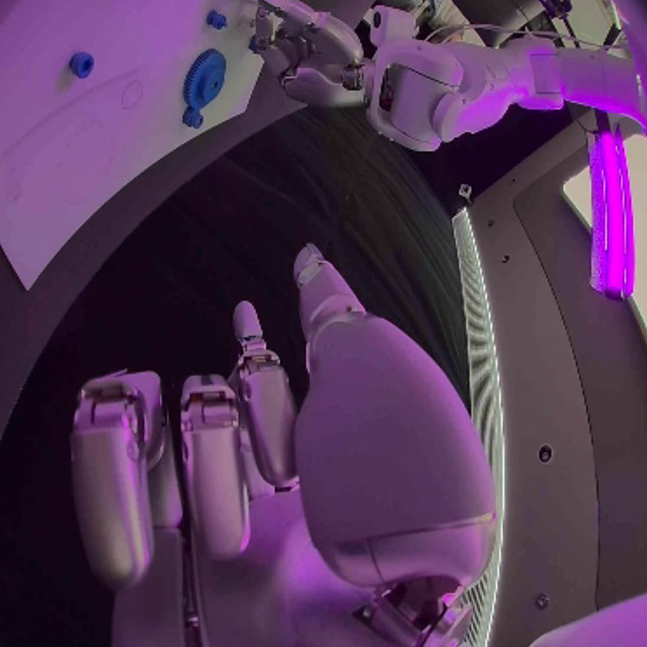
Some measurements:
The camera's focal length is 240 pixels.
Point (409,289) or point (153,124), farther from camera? Point (409,289) is deeper.
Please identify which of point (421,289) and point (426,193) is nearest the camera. Point (421,289), I think.
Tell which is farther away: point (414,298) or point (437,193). It would be point (437,193).
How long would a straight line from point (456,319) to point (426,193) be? Best guess: 1.28 m.
